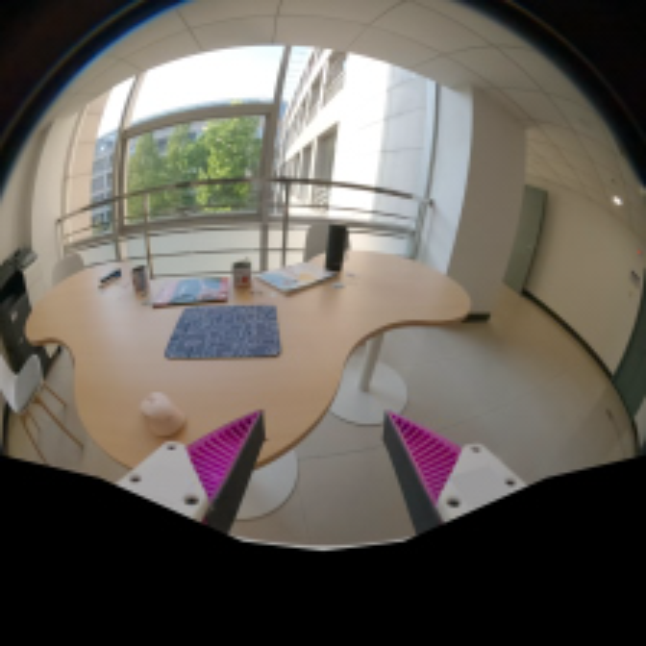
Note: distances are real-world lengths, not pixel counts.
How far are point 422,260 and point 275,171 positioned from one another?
67.35 inches

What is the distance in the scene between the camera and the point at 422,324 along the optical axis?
81.6 centimetres

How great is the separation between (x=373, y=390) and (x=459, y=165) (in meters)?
2.058

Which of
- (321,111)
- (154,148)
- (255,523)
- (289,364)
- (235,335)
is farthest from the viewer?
(321,111)

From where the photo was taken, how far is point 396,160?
2.573 m

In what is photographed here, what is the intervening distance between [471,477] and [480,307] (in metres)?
2.930

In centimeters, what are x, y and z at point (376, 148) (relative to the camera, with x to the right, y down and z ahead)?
(70.1, -230.1, 271.0)

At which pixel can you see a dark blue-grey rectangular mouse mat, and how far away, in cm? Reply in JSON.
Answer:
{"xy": [223, 333], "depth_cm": 64.3}

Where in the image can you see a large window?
(203, 160)

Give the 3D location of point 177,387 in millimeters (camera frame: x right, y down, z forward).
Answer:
(-312, 140, 461)

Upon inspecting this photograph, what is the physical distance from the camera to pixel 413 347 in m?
1.969

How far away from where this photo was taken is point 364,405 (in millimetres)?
1413

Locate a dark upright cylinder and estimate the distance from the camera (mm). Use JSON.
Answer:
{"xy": [335, 249], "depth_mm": 1076}

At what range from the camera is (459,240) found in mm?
1969

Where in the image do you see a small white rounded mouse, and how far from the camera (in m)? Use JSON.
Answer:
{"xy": [162, 413], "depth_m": 0.359}

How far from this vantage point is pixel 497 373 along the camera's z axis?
5.672 feet

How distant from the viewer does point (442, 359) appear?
1.864 metres

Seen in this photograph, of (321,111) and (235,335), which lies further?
(321,111)

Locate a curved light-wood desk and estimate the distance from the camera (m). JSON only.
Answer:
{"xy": [174, 361], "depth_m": 0.525}

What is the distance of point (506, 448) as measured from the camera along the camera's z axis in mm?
1094

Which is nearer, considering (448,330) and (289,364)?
(289,364)

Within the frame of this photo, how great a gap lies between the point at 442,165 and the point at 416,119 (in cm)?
82.5
